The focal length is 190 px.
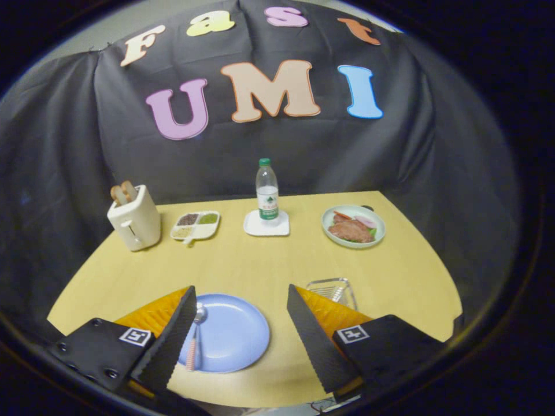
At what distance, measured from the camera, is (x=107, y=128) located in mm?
584

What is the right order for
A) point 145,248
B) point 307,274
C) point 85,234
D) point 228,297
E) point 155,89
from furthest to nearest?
point 85,234
point 155,89
point 145,248
point 307,274
point 228,297

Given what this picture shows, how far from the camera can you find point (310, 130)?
70.2 centimetres

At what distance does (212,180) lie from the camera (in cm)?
79.8

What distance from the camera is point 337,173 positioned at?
0.804m

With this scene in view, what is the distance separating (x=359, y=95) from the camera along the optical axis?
611 millimetres

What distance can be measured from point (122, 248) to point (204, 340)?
488 mm

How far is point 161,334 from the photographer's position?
0.060 m

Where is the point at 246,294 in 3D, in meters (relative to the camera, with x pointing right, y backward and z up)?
(-0.059, -0.359, -0.210)

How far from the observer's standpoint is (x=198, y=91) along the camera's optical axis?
1.894 feet

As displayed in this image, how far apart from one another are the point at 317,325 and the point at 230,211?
0.643 m

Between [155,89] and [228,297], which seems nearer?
[228,297]

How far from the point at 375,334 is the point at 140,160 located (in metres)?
1.012

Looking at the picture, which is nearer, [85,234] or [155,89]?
[155,89]

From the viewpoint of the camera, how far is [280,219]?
0.605m

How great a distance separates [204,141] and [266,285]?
2.183 ft

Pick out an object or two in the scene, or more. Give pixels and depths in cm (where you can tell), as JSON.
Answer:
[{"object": "blue plate", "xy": [233, 335], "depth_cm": 26.0}, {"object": "water bottle", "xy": [267, 190]}, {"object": "divided dish", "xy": [195, 225], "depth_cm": 57.5}, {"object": "table", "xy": [265, 271], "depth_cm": 42.0}, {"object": "toaster", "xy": [134, 219], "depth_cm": 43.2}, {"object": "spoon", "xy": [192, 345], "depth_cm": 22.4}]

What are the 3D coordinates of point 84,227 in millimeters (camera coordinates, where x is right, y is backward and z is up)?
(-1044, -624, -110)
